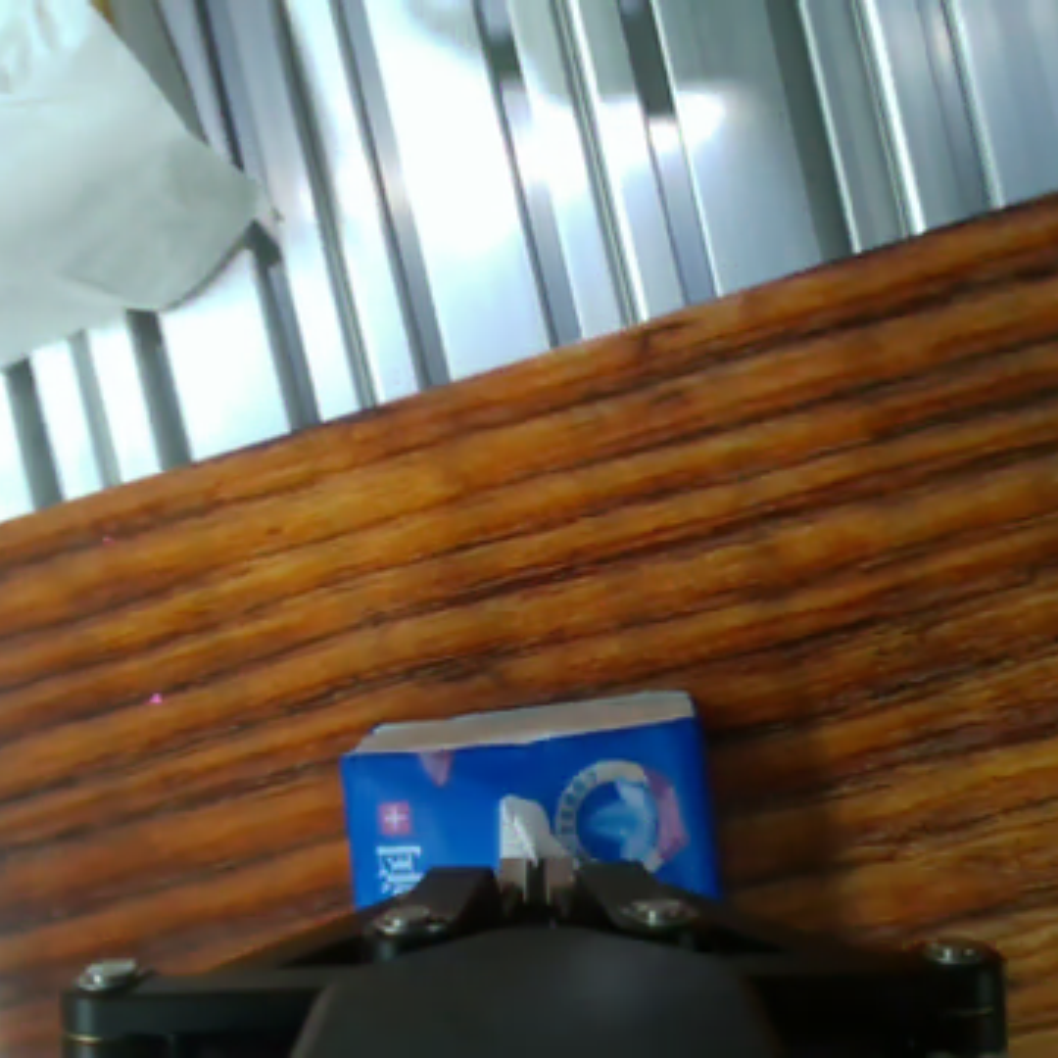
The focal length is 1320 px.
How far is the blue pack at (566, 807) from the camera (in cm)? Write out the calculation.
True span ≈ 9.1 cm
Edges: (347, 830), (707, 793)
Span in the image = √((707 - 347)² + (830 - 793)²) = 362 px
Depth = focal length × true span / span in the image = 1320 × 9.1 / 362 = 33.2 cm
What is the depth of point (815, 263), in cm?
37.2
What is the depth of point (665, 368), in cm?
37.4
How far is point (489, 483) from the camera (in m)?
0.379
